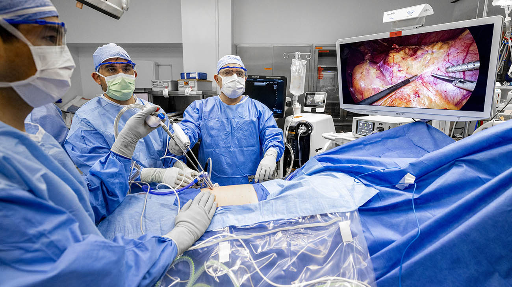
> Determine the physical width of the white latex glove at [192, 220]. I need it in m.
0.09m
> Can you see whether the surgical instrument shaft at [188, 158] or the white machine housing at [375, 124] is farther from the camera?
the white machine housing
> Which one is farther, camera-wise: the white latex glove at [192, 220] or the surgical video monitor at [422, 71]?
the surgical video monitor
